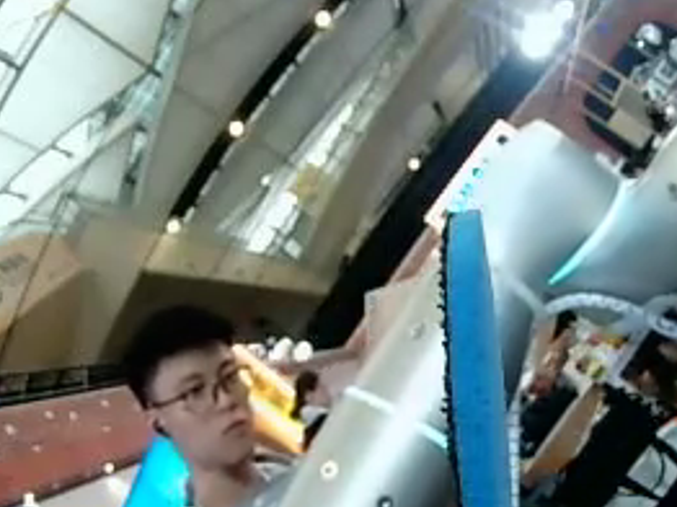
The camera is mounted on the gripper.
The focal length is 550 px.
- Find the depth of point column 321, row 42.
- about 6011mm
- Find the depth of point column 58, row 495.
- about 2801mm
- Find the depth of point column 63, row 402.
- about 3686mm
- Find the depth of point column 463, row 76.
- about 6615mm
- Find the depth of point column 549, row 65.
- about 6107mm
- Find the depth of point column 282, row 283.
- about 7297mm
